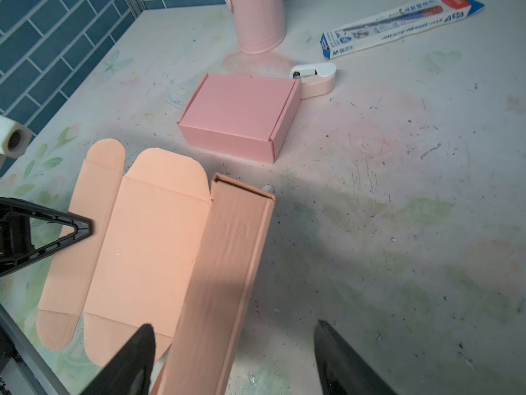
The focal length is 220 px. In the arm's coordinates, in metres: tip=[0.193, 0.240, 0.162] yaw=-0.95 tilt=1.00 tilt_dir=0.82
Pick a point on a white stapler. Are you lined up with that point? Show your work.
White stapler: pixel (316, 74)
Spot straight below the gripper: (273, 336)
Offset right in the picture ≈ 0.097 m
Offset up in the picture ≈ 0.316 m
Picture right, in the arm's axes = (cos(yaw), sin(yaw)) = (cos(-0.95), sin(-0.95)) = (0.582, -0.813)
Picture up, in the arm's axes = (-sin(yaw), cos(yaw)) = (0.813, 0.582)
Move = offset right × picture right + offset up × picture up = 0.097 × (0.582, -0.813) + 0.316 × (0.813, 0.582) = (0.313, 0.105) m
Goal = tip + move = (0.193, 0.240) + (0.313, 0.105) = (0.506, 0.345) m
Distance to move = √(0.313² + 0.105²) = 0.330 m
Lined up (within 0.02 m)? 0.330 ≥ 0.02, so no
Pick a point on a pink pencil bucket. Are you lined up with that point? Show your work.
Pink pencil bucket: pixel (259, 15)
Spot straight below the gripper: (273, 336)
Offset right in the picture ≈ 0.028 m (measured parallel to the ground, though from here the point appears left of the landing spot)
Offset up in the picture ≈ 0.433 m
Picture right, in the arm's axes = (cos(yaw), sin(yaw)) = (cos(-0.95), sin(-0.95)) = (0.582, -0.813)
Picture up, in the arm's axes = (-sin(yaw), cos(yaw)) = (0.813, 0.582)
Move = offset right × picture right + offset up × picture up = 0.028 × (0.582, -0.813) + 0.433 × (0.813, 0.582) = (0.368, 0.229) m
Goal = tip + move = (0.193, 0.240) + (0.368, 0.229) = (0.561, 0.469) m
Distance to move = √(0.368² + 0.229²) = 0.433 m
Lined up (within 0.02 m)? 0.433 ≥ 0.02, so no
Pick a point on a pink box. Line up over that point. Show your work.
Pink box: pixel (239, 113)
Spot straight below the gripper: (273, 336)
Offset right in the picture ≈ -0.015 m
Offset up in the picture ≈ 0.251 m
Picture right, in the arm's axes = (cos(yaw), sin(yaw)) = (cos(-0.95), sin(-0.95)) = (0.582, -0.813)
Picture up, in the arm's axes = (-sin(yaw), cos(yaw)) = (0.813, 0.582)
Move = offset right × picture right + offset up × picture up = -0.015 × (0.582, -0.813) + 0.251 × (0.813, 0.582) = (0.195, 0.158) m
Goal = tip + move = (0.193, 0.240) + (0.195, 0.158) = (0.388, 0.398) m
Distance to move = √(0.195² + 0.158²) = 0.251 m
Lined up before moving (within 0.02 m)? 0.251 ≥ 0.02, so no
